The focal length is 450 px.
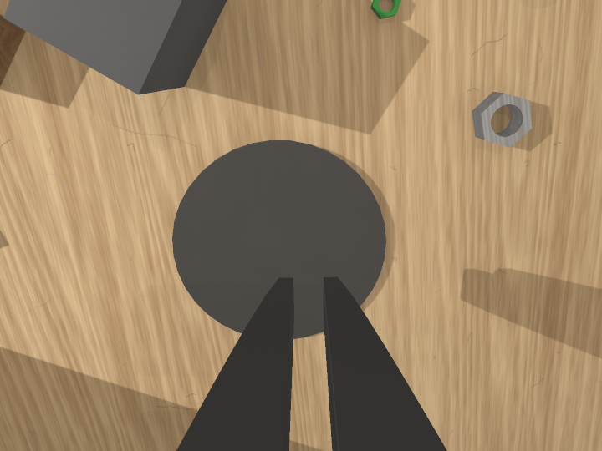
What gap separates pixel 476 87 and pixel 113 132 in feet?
0.50

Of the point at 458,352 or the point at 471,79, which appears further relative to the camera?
the point at 458,352

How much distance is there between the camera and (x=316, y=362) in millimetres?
228

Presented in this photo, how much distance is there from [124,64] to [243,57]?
65 millimetres

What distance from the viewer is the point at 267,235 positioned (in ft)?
0.66

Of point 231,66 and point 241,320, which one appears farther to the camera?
point 241,320

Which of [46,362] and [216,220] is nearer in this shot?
[216,220]

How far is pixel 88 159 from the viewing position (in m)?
0.19

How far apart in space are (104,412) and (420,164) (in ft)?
0.66

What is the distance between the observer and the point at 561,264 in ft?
0.70

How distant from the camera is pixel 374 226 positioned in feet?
0.66

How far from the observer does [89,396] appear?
23.1 centimetres

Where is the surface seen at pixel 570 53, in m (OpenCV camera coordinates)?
(0.109, -0.070, 0.182)

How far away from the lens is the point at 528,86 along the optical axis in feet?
0.61

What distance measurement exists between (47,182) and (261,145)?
9.4cm

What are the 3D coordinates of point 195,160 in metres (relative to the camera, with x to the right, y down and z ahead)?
(-0.045, -0.028, 0.193)

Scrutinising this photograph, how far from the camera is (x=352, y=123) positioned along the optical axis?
0.621 feet
